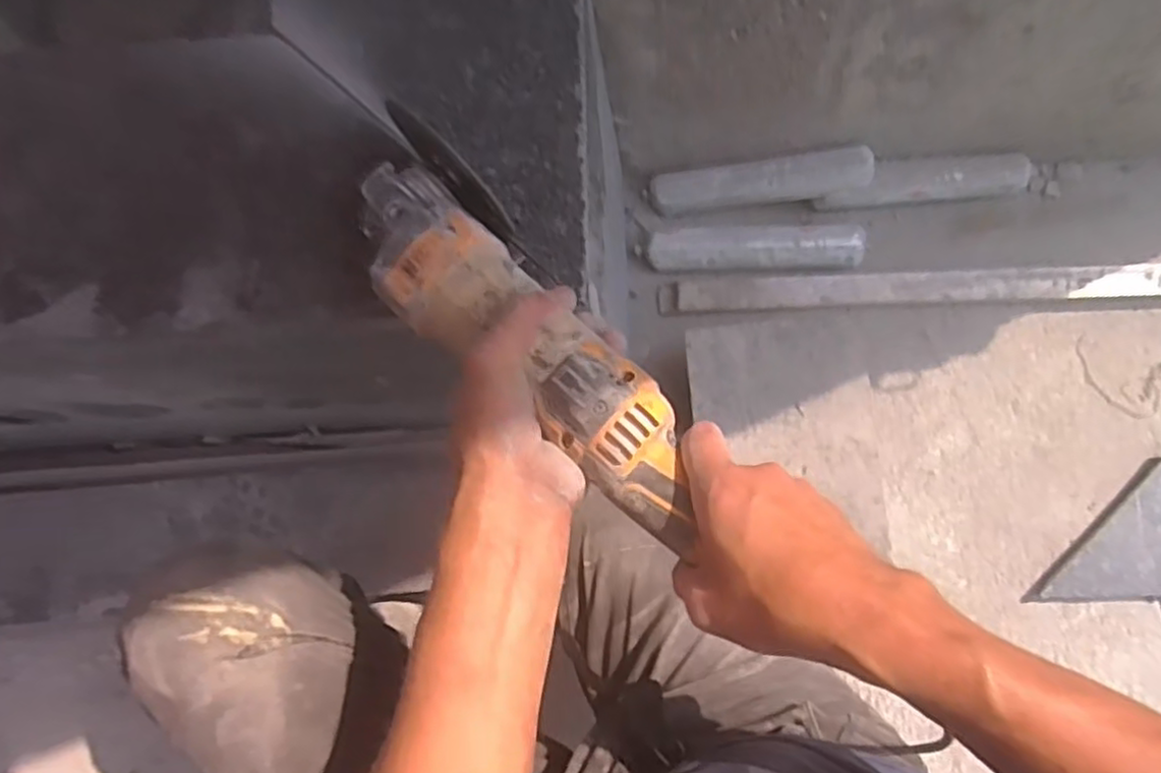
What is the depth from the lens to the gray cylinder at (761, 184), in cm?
86.5
